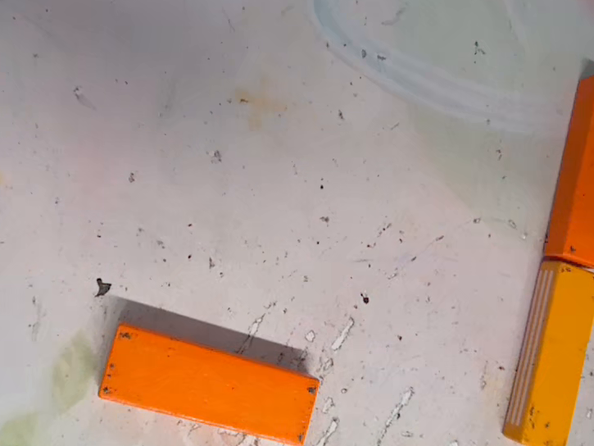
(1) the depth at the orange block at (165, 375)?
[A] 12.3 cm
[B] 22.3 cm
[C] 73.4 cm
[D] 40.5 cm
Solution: B
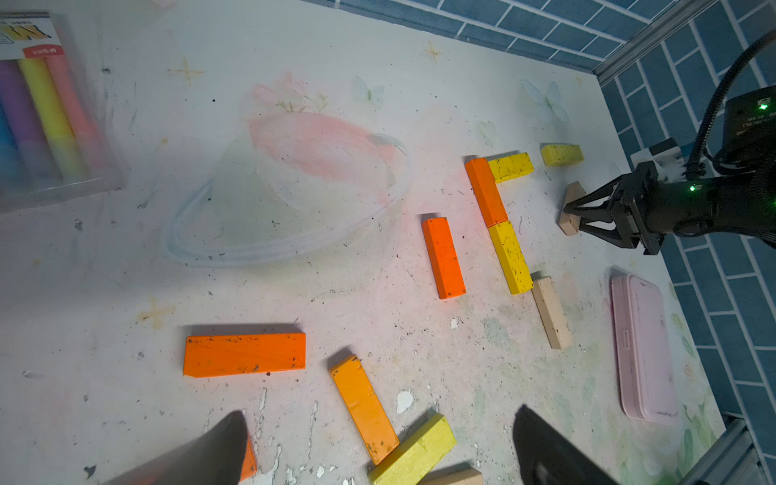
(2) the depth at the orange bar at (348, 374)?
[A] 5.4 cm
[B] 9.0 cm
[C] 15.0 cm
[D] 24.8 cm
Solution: D
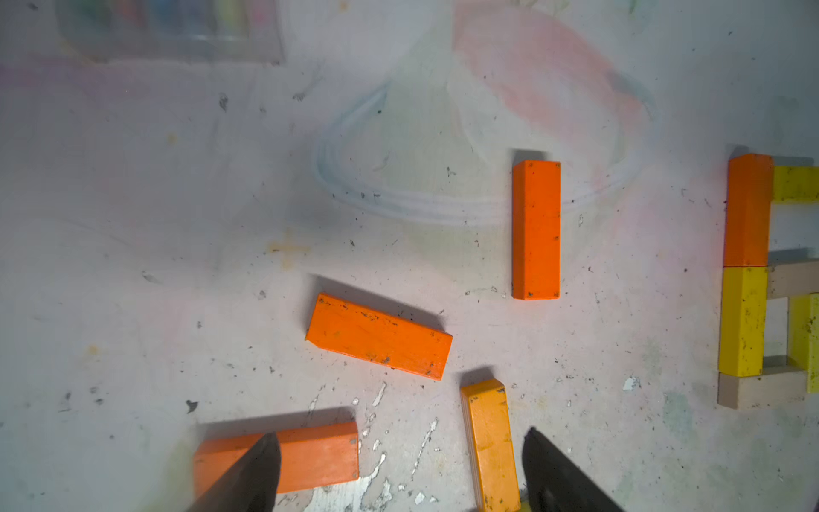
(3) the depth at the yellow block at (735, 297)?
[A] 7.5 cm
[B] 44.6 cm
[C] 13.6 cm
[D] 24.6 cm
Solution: D
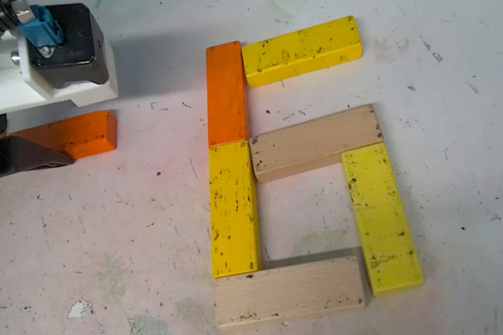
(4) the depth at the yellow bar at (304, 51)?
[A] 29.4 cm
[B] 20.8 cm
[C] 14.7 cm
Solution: A
